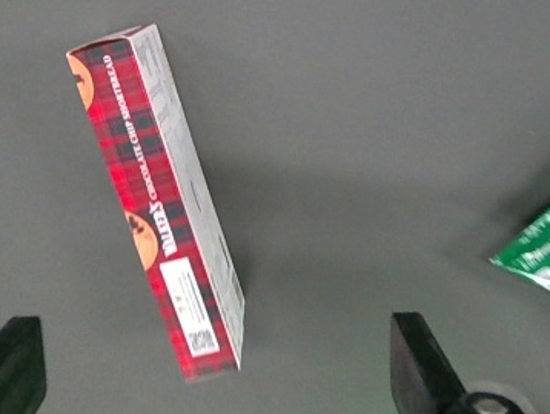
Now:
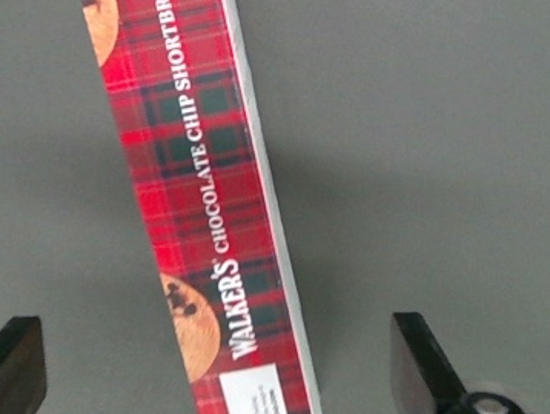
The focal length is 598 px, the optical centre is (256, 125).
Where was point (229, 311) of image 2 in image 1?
[164, 235]
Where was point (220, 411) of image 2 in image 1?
[163, 286]
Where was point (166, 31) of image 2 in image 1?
[118, 92]
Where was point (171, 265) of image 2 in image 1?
[131, 211]
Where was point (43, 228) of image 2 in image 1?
[67, 203]
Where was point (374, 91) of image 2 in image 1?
[256, 111]
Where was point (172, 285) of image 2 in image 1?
[133, 222]
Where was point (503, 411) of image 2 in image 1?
on the gripper
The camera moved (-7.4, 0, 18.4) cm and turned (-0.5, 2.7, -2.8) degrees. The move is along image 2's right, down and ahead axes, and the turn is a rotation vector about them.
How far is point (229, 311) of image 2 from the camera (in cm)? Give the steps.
Match in image 1: (164, 235)
Lens distortion: small
Corrected for the turn = (164, 235) rotated by (0.5, -2.7, 2.8) degrees = (130, 225)
Parallax in x = 130 - 229 = -99 px
Pixels from centre = 130 - 256 = -126 px
Depth = (focal length * move right - pixels from centre * move ahead) / parallax = (598 * (-7.4) - (-126) * 18.4) / (-99) = (-4425.2 - (-2318.4)) / (-99) = -2106.8 / (-99) = 21.3 cm
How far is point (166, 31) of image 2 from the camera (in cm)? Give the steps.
Match in image 1: (118, 92)
Lens distortion: small
Corrected for the turn = (118, 92) rotated by (0.5, -2.7, 2.8) degrees = (90, 79)
Parallax in x = 90 - 166 = -76 px
Pixels from centre = 90 - 256 = -166 px
Depth = (focal length * move right - pixels from centre * move ahead) / parallax = (598 * (-7.4) - (-166) * 18.4) / (-76) = (-4425.2 - (-3054.4)) / (-76) = -1370.8 / (-76) = 18.0 cm
